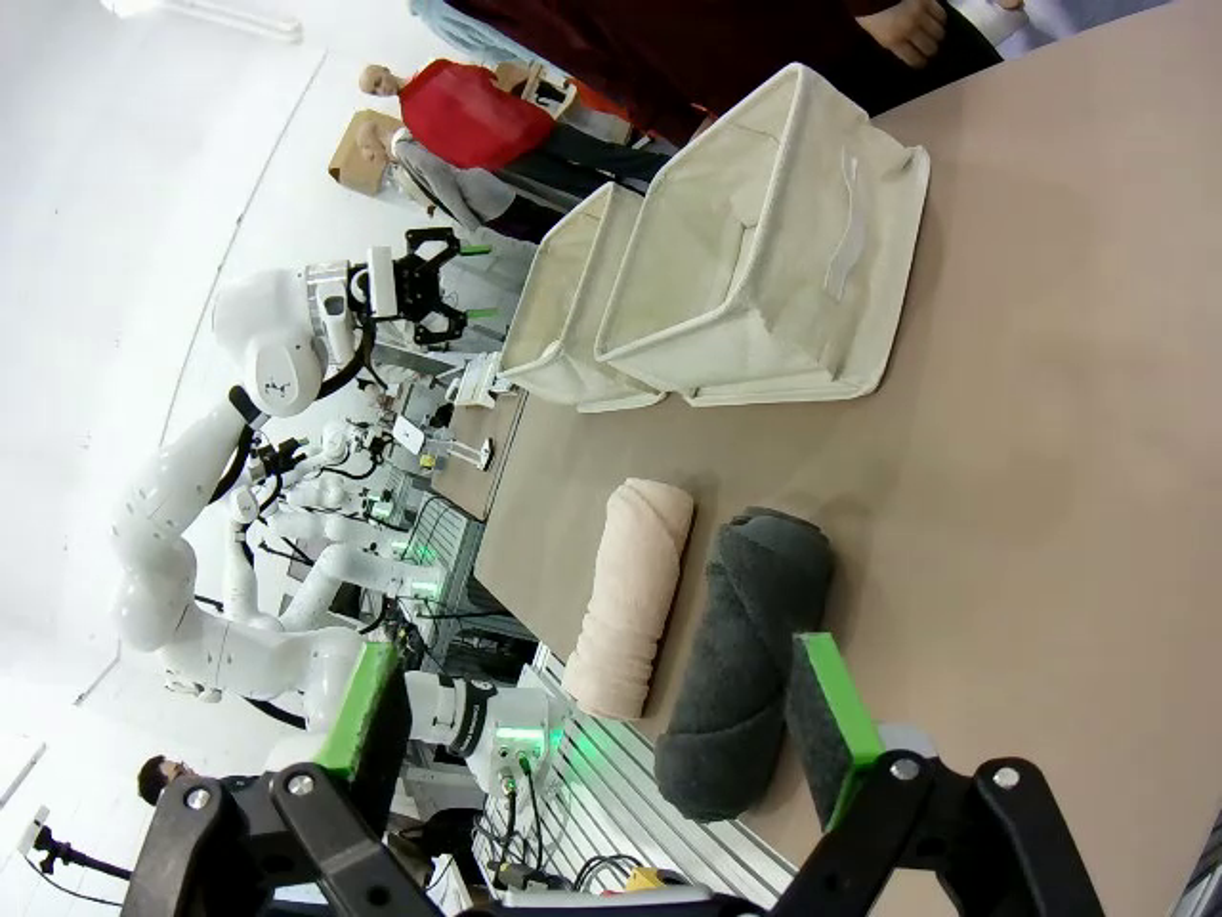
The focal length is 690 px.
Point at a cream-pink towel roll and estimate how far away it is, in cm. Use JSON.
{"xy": [646, 526], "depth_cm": 60.1}
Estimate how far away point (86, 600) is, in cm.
380.9
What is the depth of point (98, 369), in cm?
373.1
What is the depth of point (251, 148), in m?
3.990
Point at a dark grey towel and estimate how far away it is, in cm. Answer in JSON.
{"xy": [770, 562], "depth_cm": 41.9}
